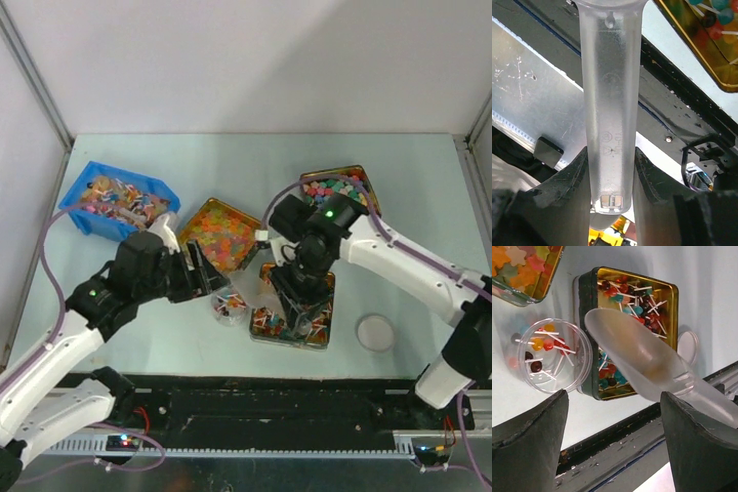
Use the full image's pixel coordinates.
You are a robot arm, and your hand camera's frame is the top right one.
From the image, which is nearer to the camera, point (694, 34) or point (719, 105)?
point (694, 34)

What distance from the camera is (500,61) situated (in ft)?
1.400

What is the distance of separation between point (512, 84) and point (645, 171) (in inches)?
18.04

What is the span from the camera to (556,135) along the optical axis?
565 millimetres

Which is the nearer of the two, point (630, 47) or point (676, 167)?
point (630, 47)

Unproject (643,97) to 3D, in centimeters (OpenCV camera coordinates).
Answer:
(4.5, -3.9, 34.2)

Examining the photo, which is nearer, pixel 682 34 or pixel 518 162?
pixel 682 34

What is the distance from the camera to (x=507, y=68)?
1.435ft

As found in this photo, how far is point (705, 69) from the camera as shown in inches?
8.19

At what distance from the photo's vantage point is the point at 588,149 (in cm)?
11.2

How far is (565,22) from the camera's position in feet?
0.984

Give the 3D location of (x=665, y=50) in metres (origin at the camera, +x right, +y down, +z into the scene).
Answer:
(0.062, -0.089, 0.273)

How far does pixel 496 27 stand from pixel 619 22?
1.198 feet

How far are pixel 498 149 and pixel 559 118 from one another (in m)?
0.557

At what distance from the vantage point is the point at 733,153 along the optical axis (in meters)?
0.348

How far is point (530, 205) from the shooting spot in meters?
0.042

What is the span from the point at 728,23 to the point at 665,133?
20.4cm
